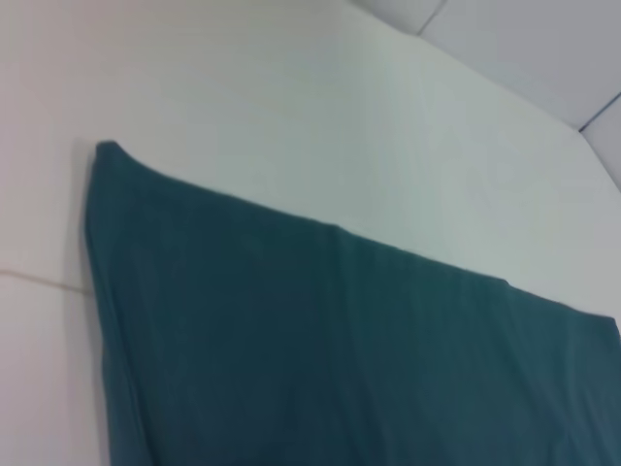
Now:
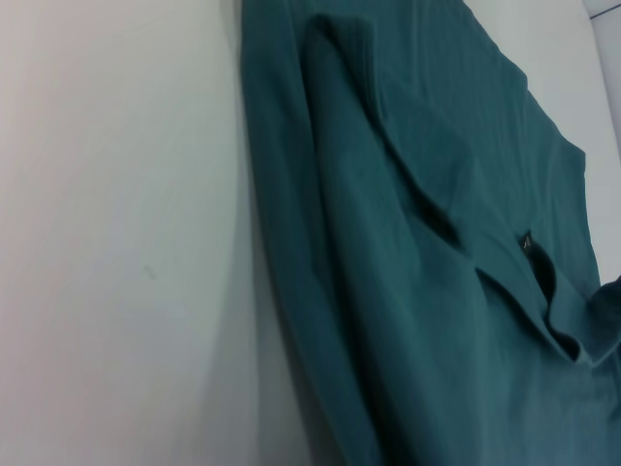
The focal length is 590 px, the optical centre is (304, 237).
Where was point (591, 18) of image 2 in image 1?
[580, 131]
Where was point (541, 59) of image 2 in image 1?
[522, 231]
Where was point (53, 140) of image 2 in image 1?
out of view
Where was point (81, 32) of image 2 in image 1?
out of view
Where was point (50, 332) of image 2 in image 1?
out of view
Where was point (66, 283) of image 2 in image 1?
out of view
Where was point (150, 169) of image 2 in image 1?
out of view
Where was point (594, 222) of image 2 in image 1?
out of view
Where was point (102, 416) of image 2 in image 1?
out of view
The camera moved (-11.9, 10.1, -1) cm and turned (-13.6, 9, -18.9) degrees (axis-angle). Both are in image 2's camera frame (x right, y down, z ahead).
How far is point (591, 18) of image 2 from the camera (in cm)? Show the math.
In image 1: (580, 131)
Lens distortion: small
Corrected for the turn = (580, 131) rotated by (13.6, -9, 18.9) degrees = (528, 74)
Disparity in x = 528 - 591 = -63 px
Pixels from centre = 528 - 304 = 224 px
Depth = (focal length * move right - pixels from centre * move ahead) / disparity = (590 * (-11.9) - 224 * (-1)) / (-63) = (-7021 - (-224)) / (-63) = -6797 / (-63) = 107.9 cm
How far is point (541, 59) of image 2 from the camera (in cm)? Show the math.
In image 1: (522, 231)
Lens distortion: small
Corrected for the turn = (522, 231) rotated by (13.6, -9, 18.9) degrees = (439, 149)
Disparity in x = 439 - 541 = -102 px
Pixels from centre = 439 - 304 = 135 px
Depth = (focal length * move right - pixels from centre * move ahead) / disparity = (590 * (-11.9) - 135 * (-1)) / (-102) = (-7021 - (-135)) / (-102) = -6886 / (-102) = 67.5 cm
